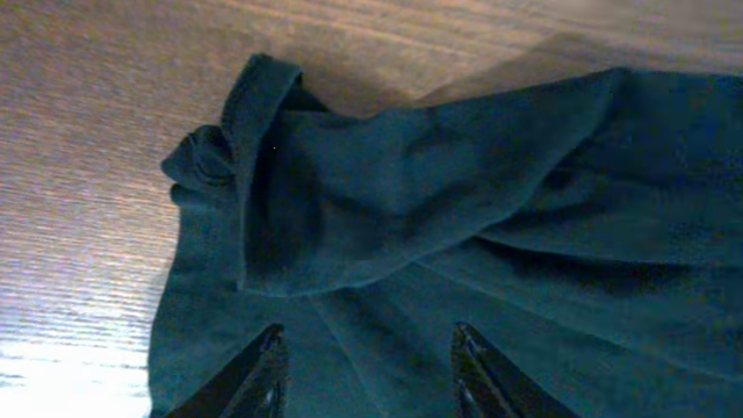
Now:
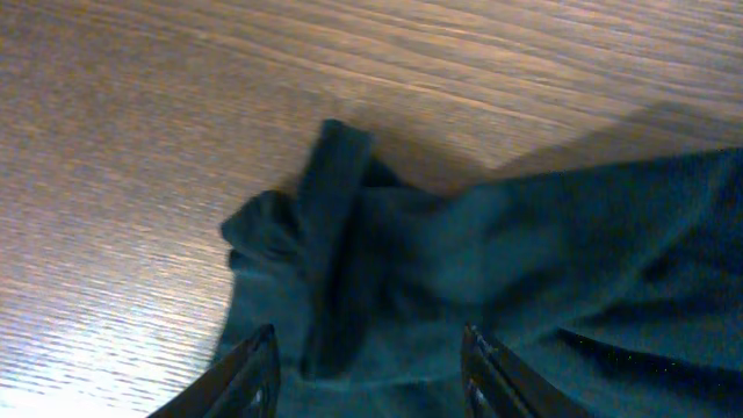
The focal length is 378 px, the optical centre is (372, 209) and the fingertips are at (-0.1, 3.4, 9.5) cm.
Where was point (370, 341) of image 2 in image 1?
[305, 252]
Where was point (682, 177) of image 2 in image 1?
[577, 95]
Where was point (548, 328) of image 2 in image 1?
[464, 235]
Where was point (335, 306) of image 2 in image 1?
[266, 218]
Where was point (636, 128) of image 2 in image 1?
[541, 57]
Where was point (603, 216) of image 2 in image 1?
[509, 132]
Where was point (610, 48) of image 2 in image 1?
out of view
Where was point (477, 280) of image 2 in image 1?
[400, 193]
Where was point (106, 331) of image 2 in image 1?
[57, 275]
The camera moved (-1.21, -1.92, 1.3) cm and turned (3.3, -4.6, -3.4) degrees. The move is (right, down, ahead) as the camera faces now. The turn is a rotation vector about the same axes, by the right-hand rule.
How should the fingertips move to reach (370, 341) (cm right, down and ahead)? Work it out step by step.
Match in image 1: (305, 252)
Lens distortion: small
With the camera's turn undone = (305, 252) rotated by (-3.3, 4.6, 3.4) degrees = (332, 270)
Disparity in y = 270 - 341 = -71 px
Pixels from centre = 270 - 209 = 61 px
Depth = (focal length * move down - pixels from centre * move ahead) / disparity = (378 * (-1.92) - 61 * 1.3) / (-71) = (-725.76 - 79.3) / (-71) = -805.06 / (-71) = 11.3 cm
Right of the camera = (x - centre x) * depth / focal length = (370 - 372) * 11.3 / 378 = -0.1 cm
Down from the camera = (y - centre y) * depth / focal length = (341 - 209) * 11.3 / 378 = 3.9 cm
From the fingertips = (right, down, depth) - fingertips = (-0.1, 3.9, 11.3) - (-0.1, 3.4, 9.5) = (0.0, 0.5, 1.8) cm
Between the fingers? maybe
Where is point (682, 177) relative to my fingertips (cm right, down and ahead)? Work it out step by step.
Match in image 1: (577, 95)
Lens distortion: small
With the camera's turn undone = (577, 95) rotated by (-3.3, 4.6, 3.4) degrees = (621, 127)
Disparity in x = 621 - 682 = -61 px
Pixels from centre = 621 - 372 = 249 px
Depth = (focal length * move right - pixels from centre * move ahead) / disparity = (378 * (-1.21) - 249 * 1.3) / (-61) = (-457.38 - 323.7) / (-61) = -781.08 / (-61) = 12.8 cm
Right of the camera = (x - centre x) * depth / focal length = (682 - 372) * 12.8 / 378 = 10.5 cm
Down from the camera = (y - centre y) * depth / focal length = (177 - 209) * 12.8 / 378 = -1.1 cm
From the fingertips = (right, down, depth) - fingertips = (10.5, -1.1, 12.8) - (-0.1, 3.4, 9.5) = (10.6, -4.5, 3.3) cm
Between the fingers? no
